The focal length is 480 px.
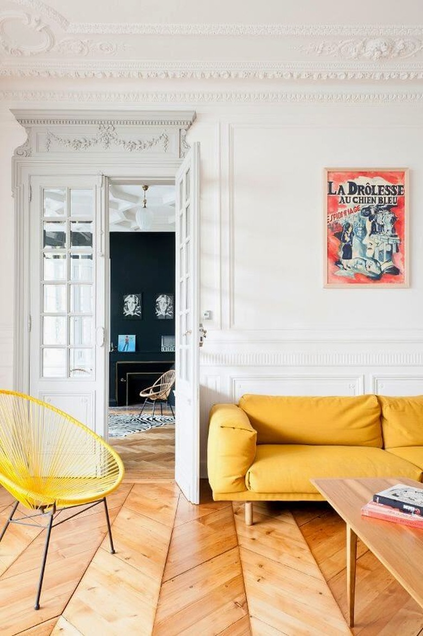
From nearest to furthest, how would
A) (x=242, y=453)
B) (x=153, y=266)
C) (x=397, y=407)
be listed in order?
(x=242, y=453)
(x=397, y=407)
(x=153, y=266)

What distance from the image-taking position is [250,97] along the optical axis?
3781mm

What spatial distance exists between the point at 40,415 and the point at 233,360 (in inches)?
59.0

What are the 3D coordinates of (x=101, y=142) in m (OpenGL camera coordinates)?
(-0.87, 1.39, -3.79)

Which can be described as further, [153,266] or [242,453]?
[153,266]

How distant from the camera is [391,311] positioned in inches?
147

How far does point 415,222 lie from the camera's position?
379 cm

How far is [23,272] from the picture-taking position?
12.5ft

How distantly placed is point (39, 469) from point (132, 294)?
5.35 meters

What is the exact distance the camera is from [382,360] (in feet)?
12.2

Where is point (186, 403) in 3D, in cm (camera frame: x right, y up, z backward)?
(-18, -61, -339)

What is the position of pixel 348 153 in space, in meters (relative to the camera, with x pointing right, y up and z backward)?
(1.09, 1.30, -3.79)

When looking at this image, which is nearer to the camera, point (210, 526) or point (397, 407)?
point (210, 526)

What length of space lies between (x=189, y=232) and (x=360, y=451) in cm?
187

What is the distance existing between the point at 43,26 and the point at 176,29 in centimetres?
88

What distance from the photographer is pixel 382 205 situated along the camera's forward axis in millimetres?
3770

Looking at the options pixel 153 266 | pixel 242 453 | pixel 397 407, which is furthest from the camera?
pixel 153 266

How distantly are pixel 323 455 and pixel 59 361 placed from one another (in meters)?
2.16

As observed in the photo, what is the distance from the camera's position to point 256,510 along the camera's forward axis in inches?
121

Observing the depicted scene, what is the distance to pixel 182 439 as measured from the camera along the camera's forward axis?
137 inches

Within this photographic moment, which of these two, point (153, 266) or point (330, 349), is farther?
point (153, 266)

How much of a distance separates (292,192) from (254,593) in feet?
9.20

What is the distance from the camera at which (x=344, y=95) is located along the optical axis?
3.78m
